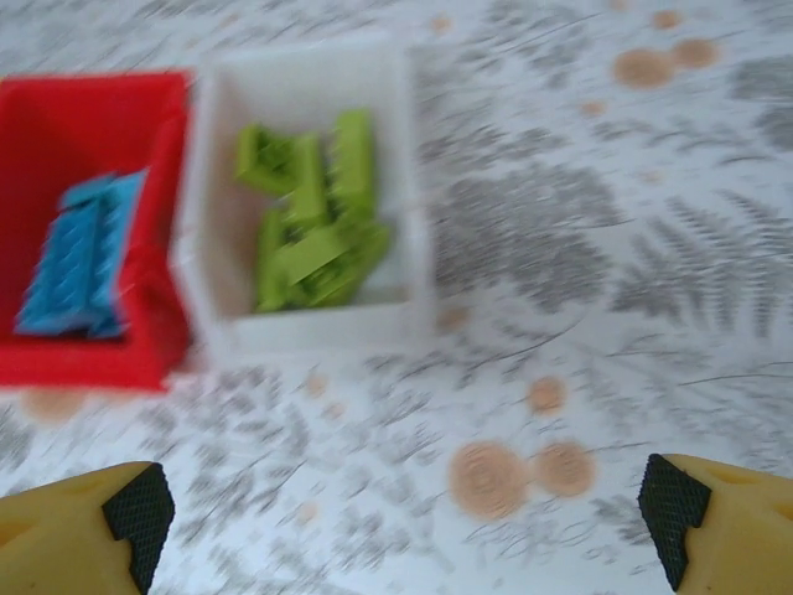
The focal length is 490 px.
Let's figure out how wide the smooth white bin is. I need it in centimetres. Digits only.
11.9
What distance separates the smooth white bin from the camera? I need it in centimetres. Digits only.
30.0
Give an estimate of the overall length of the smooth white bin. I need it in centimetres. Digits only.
17.6
